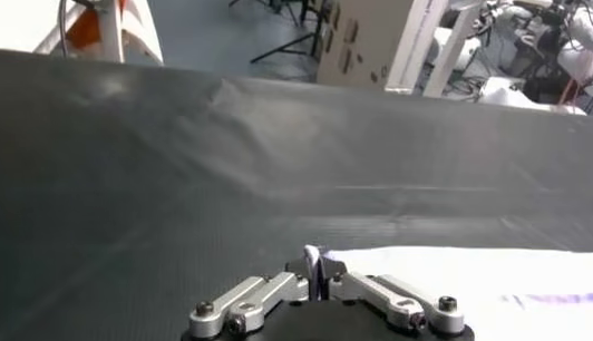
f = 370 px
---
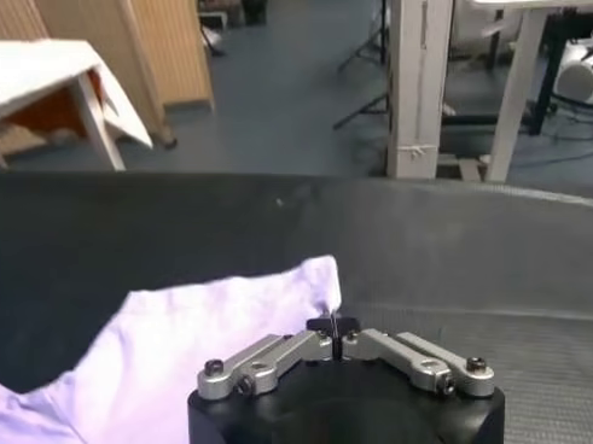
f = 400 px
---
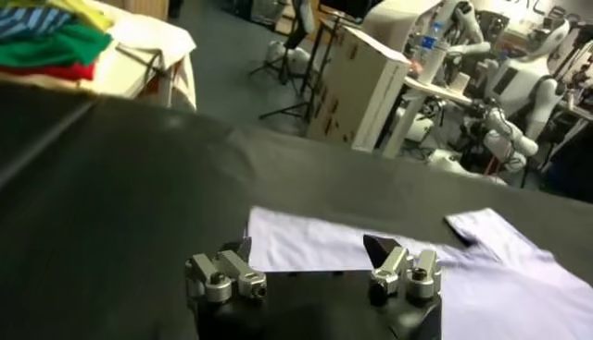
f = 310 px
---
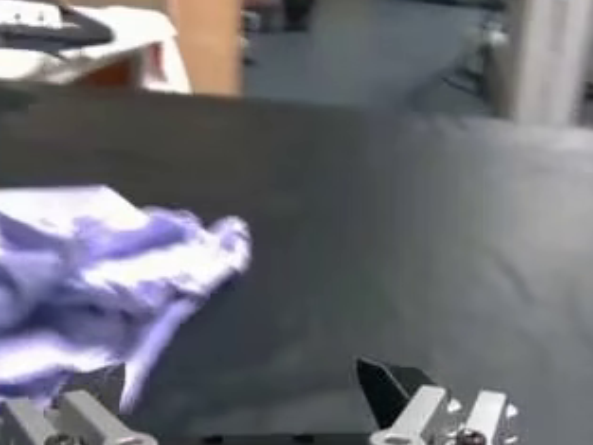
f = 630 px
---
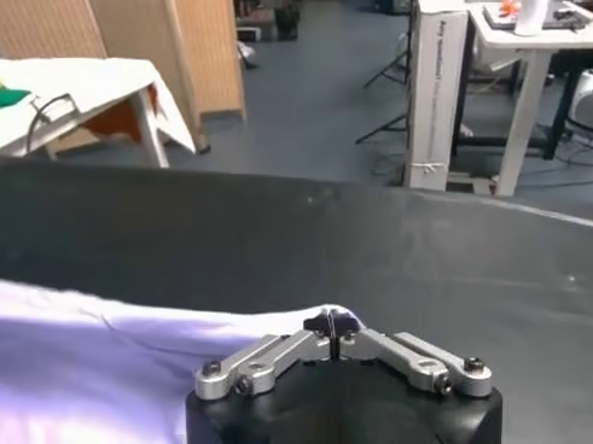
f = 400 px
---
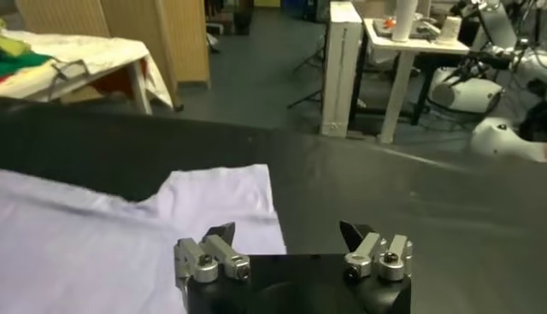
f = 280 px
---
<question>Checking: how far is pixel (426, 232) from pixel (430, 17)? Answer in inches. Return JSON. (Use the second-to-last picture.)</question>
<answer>{"estimate_in": 30.7}</answer>
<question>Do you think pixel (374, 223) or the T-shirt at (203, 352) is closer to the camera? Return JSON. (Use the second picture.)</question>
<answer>{"estimate": "T-shirt at (203, 352)"}</answer>
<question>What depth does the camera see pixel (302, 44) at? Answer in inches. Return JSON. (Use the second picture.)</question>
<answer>{"estimate_in": 143.5}</answer>
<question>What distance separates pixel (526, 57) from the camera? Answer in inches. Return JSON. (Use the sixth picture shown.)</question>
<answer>{"estimate_in": 44.7}</answer>
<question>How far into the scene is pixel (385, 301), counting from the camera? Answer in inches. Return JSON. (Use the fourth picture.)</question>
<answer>{"estimate_in": 15.3}</answer>
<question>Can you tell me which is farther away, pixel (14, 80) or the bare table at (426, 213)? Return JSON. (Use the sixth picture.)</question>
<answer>{"estimate": "pixel (14, 80)"}</answer>
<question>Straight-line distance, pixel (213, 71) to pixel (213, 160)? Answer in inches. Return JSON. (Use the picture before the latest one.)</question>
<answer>{"estimate_in": 23.4}</answer>
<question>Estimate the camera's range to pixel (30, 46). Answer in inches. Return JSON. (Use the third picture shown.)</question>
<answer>{"estimate_in": 17.9}</answer>
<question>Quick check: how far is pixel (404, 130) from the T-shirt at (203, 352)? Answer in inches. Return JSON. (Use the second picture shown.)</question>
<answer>{"estimate_in": 36.6}</answer>
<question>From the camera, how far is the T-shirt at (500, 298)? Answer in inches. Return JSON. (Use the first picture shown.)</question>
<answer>{"estimate_in": 10.1}</answer>
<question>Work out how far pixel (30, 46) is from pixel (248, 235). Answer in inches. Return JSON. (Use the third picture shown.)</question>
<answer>{"estimate_in": 17.7}</answer>
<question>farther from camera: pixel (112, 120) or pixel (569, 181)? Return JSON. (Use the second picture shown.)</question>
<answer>{"estimate": "pixel (569, 181)"}</answer>
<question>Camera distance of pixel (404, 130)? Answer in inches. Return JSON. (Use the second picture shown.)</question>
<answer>{"estimate_in": 41.6}</answer>
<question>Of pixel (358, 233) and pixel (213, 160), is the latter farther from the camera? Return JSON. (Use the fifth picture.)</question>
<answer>{"estimate": true}</answer>
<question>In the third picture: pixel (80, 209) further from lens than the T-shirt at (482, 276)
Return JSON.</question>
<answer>{"estimate": false}</answer>
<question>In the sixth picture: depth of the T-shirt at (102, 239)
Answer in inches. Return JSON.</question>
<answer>{"estimate_in": 13.4}</answer>
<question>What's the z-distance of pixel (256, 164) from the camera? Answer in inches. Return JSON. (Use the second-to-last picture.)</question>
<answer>{"estimate_in": 90.0}</answer>
